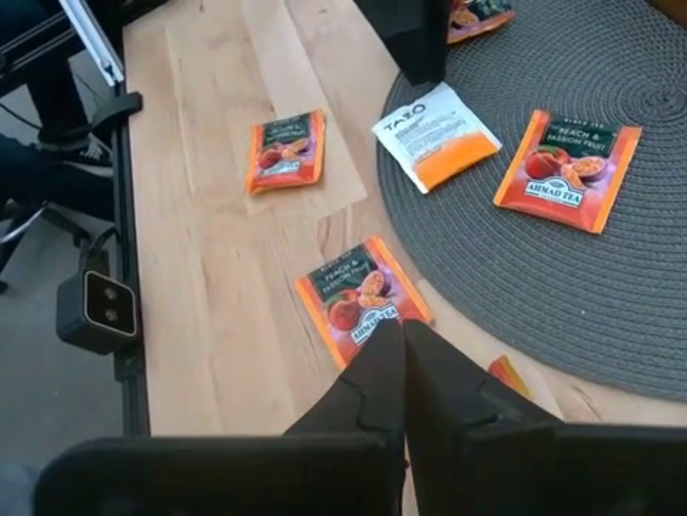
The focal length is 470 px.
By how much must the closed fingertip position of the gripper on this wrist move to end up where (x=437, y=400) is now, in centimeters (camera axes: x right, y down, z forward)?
(0.1, 0.3, -3.7)

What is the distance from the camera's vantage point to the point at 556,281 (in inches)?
10.17

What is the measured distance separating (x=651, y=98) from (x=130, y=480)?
35.4 centimetres

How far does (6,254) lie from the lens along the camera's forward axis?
5.661ft

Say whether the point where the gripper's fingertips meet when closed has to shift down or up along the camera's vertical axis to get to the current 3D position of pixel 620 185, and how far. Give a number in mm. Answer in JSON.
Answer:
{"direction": "up", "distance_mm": 62}

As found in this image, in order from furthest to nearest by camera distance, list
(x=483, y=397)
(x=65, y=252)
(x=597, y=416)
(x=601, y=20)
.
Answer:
(x=65, y=252) → (x=601, y=20) → (x=597, y=416) → (x=483, y=397)

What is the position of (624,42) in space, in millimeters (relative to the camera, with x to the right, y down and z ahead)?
(196, -150, 316)

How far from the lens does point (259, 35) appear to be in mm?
475

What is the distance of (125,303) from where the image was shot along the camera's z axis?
0.34 m

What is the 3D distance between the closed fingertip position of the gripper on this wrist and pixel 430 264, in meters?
0.19

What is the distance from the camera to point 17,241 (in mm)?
1731

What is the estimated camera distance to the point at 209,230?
37.4cm

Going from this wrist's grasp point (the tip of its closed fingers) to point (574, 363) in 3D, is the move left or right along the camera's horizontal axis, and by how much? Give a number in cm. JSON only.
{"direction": "right", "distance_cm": 10.6}

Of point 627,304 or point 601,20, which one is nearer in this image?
point 627,304

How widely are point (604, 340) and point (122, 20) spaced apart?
2.073 ft

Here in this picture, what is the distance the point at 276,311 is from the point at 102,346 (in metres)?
0.12

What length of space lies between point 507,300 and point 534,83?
166 mm

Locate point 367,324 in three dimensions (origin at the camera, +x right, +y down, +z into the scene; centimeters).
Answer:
(1.5, 4.1, 28.3)

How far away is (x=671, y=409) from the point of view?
0.21m

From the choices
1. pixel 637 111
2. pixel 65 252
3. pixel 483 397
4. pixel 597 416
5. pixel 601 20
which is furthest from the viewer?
pixel 65 252

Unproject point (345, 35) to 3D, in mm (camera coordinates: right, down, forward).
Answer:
(2, -205, 427)

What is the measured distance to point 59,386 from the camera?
4.793 ft

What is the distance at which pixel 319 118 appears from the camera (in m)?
0.39

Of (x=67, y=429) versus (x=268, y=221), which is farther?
(x=67, y=429)

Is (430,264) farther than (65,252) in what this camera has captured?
No

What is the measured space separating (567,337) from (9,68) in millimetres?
708

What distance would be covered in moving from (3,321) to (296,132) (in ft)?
5.87
